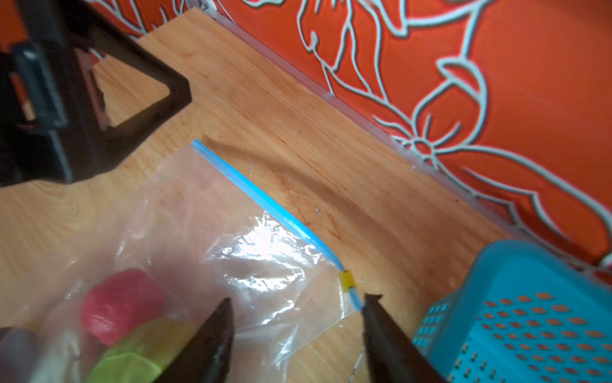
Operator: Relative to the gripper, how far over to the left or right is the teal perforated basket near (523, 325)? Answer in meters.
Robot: I'd say 0.184 m to the right.
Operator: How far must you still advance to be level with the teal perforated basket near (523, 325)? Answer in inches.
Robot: 1.7 in ahead.
